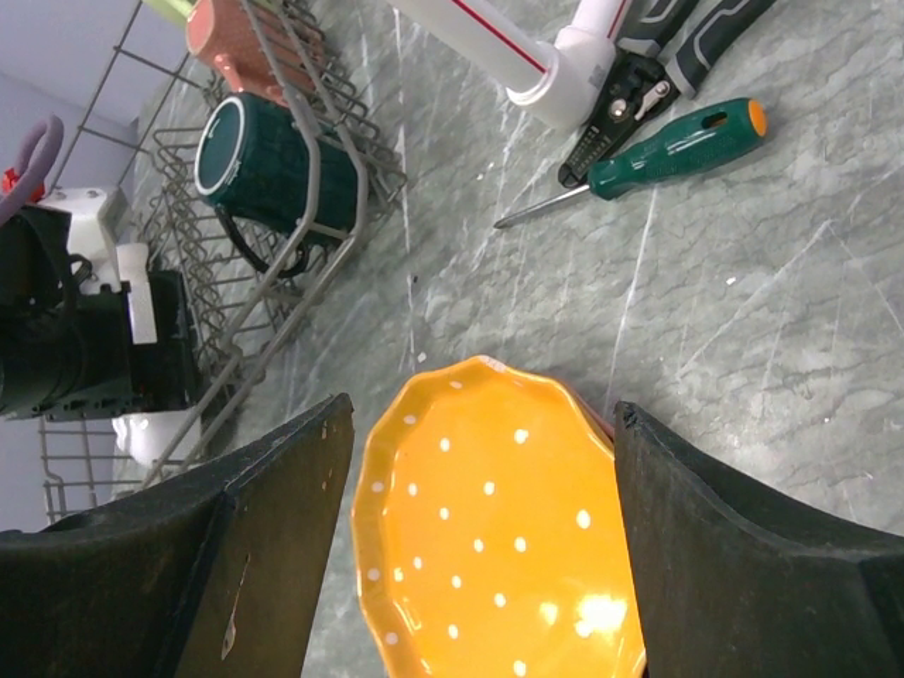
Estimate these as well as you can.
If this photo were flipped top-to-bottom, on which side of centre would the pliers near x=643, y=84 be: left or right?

Right

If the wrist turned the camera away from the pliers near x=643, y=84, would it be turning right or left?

Left

